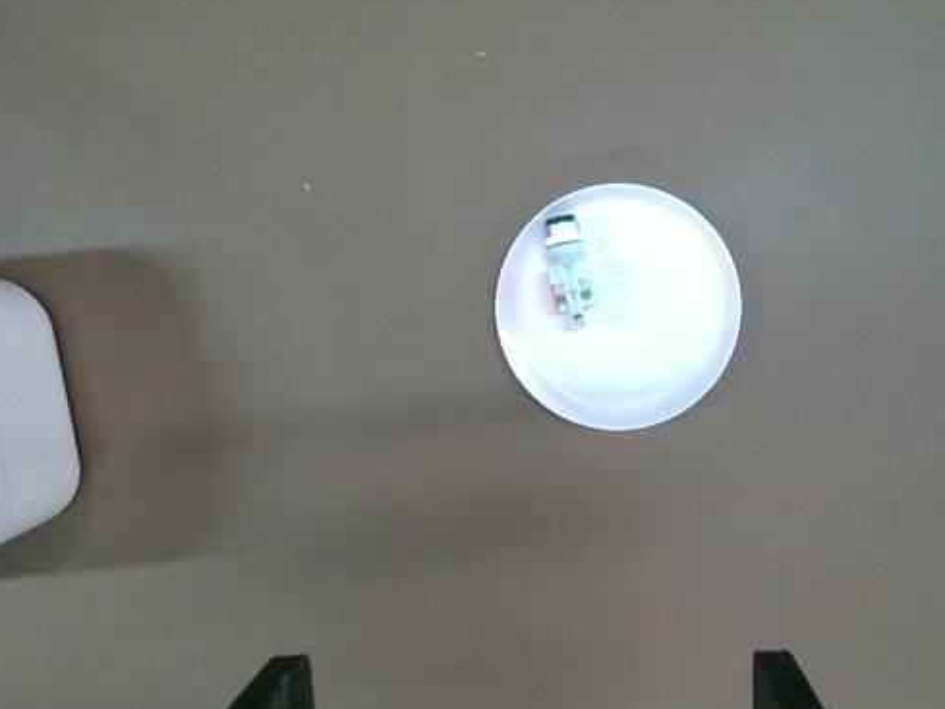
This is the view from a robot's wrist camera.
Operator: Which side of the fingers is the pink round plate at pixel column 619, row 306 on, and how far over?
[a] left: 4.3 cm
[b] right: 4.3 cm
Robot: b
Operator: Determine the vertical component, in the gripper camera image, of the pink round plate at pixel column 619, row 306's offset from the gripper's pointing line.
[a] down: 8.0 cm
[b] up: 8.0 cm
Robot: b
Operator: If the end effector travels 100 cm straight along where it's pointed, does it stop short of the pink round plate at pixel column 619, row 306?
[a] Yes
[b] No
Robot: b
